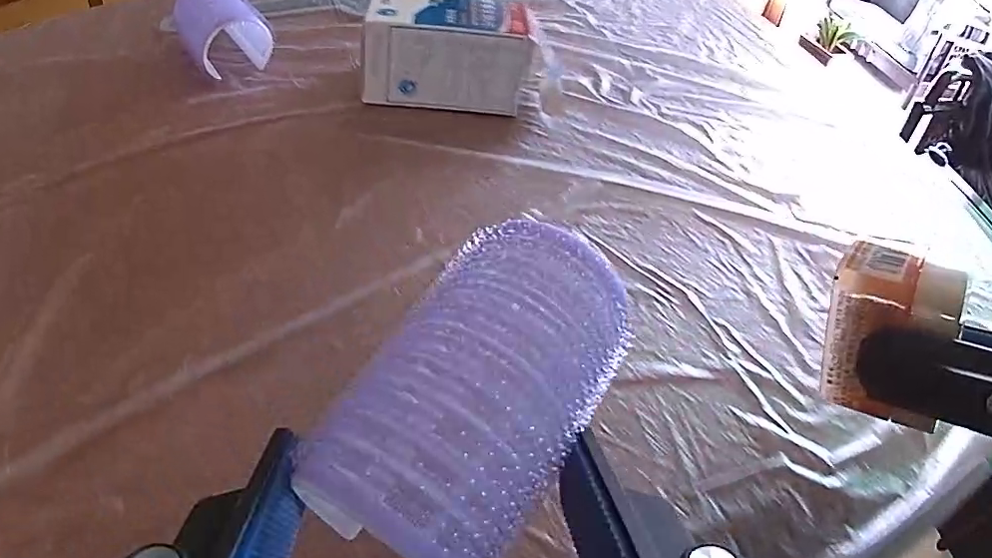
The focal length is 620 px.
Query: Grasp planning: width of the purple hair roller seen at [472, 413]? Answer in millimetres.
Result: 40
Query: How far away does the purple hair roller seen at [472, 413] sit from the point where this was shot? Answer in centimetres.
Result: 10.5
